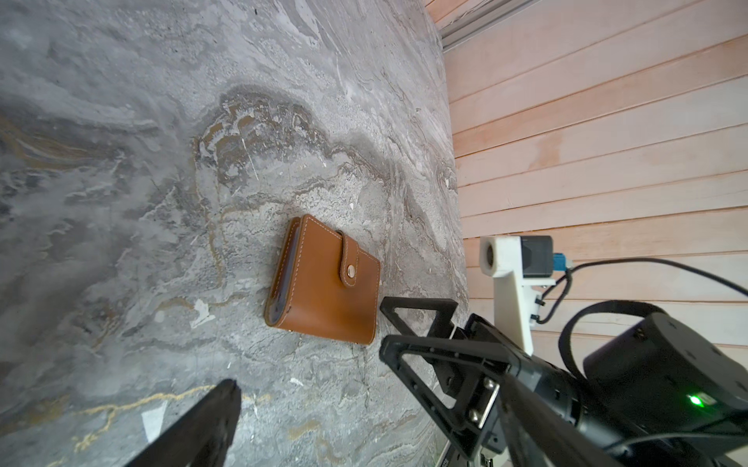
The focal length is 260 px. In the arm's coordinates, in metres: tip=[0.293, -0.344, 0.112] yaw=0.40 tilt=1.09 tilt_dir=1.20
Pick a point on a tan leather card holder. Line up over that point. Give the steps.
Tan leather card holder: pixel (325, 283)
Going straight down, the gripper lands at: (224, 361)
Offset right in the picture ~ 0.058 m
Offset up in the picture ~ 0.044 m
Picture right, in the arm's axes = (cos(yaw), sin(yaw)) = (cos(0.40), sin(0.40)) = (0.921, 0.389)
Picture up, in the arm's axes = (-sin(yaw), cos(yaw)) = (-0.389, 0.921)
Move = offset right * picture right + offset up * picture up = 0.058 * (0.921, 0.389) + 0.044 * (-0.389, 0.921) = (0.036, 0.063) m
Target = tip + move = (0.293, -0.344) + (0.036, 0.063) = (0.329, -0.281) m
Distance to move = sqrt(0.036**2 + 0.063**2) = 0.073 m
Lined up to begin with (within 0.02 m)? 0.073 >= 0.02, so no
